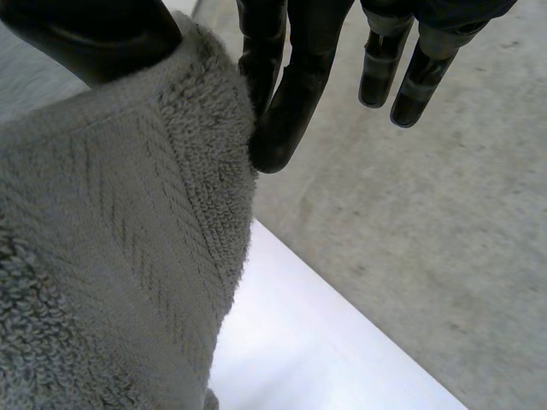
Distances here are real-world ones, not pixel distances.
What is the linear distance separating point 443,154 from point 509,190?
128 millimetres

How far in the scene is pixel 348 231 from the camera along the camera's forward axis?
74.1 cm

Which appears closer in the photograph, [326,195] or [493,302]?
[493,302]

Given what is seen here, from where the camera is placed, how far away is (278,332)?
54.2 centimetres

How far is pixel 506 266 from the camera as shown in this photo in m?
0.590

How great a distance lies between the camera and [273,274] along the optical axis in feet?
2.224

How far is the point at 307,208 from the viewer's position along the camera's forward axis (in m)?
0.792

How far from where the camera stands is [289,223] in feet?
2.683

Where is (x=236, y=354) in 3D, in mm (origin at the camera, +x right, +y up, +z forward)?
(-48, -212, 468)

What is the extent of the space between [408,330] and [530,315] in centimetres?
20.9

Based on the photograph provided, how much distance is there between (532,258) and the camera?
0.570 m

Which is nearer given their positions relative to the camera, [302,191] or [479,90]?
[479,90]

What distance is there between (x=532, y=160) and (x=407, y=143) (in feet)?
0.682

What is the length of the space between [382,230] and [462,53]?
36.6cm

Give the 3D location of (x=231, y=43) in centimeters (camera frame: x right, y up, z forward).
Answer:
(-10.5, 42.5, 89.5)

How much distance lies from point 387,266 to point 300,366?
29.9 centimetres

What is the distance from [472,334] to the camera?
0.620m

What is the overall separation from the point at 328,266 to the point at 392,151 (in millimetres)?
286

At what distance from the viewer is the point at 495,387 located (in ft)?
1.980

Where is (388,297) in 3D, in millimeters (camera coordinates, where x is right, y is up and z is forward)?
(246, -199, 699)
